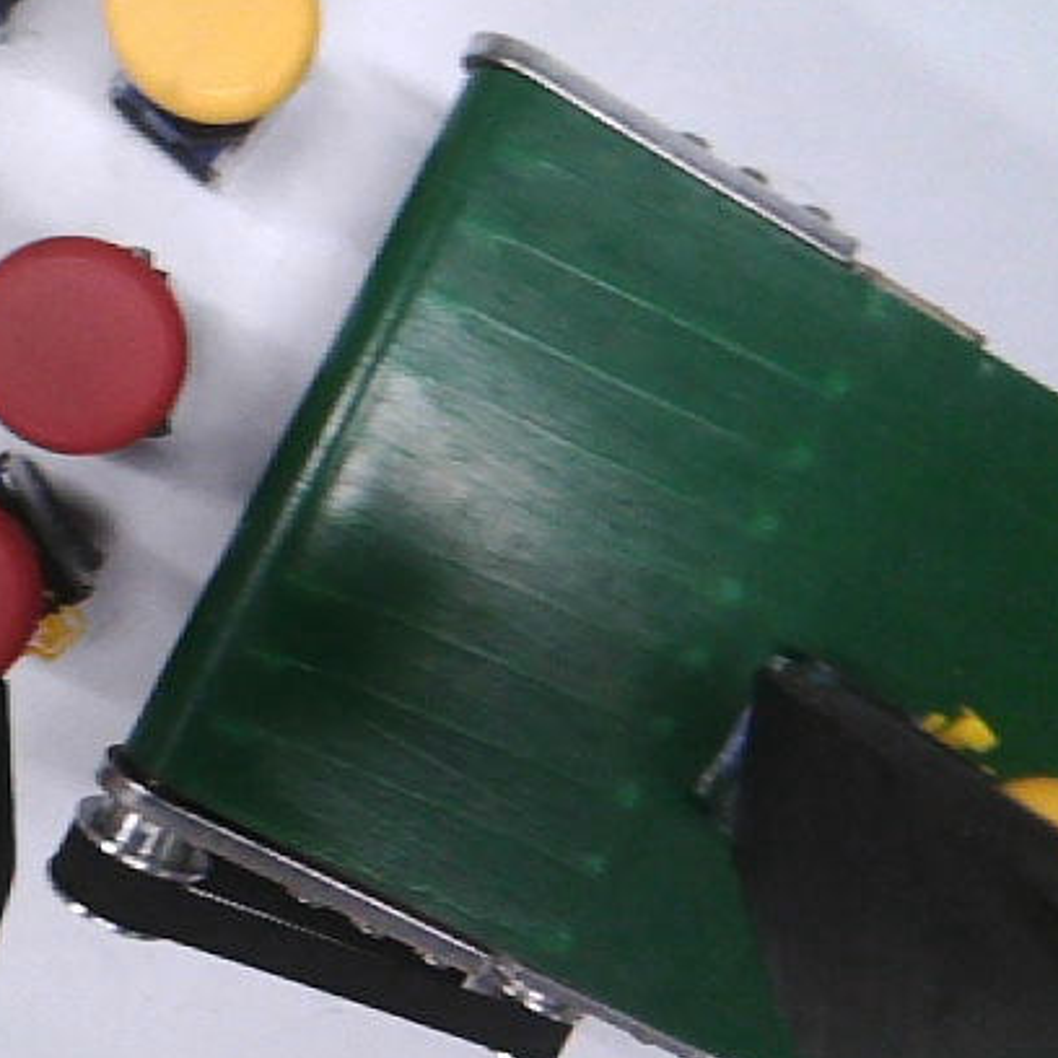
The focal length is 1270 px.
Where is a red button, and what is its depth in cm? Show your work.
Position in the image: (76, 335)
Edges: (75, 237), (75, 452)
Size in pixels = 452 − 237 = 215 px
Real size ≈ 3.8 cm
Depth = focal length × real size / size in pixels = 1270 × 3.8 / 215 = 22.4 cm
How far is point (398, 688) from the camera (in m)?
0.241
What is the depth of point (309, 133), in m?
0.299
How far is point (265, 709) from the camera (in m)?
0.238
